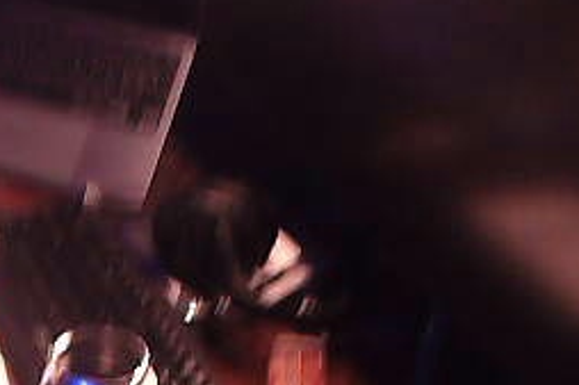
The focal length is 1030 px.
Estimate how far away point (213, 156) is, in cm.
118.2
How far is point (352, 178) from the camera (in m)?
0.935
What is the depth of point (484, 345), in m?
0.797
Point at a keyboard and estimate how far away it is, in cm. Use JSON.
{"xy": [23, 51], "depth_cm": 119.8}
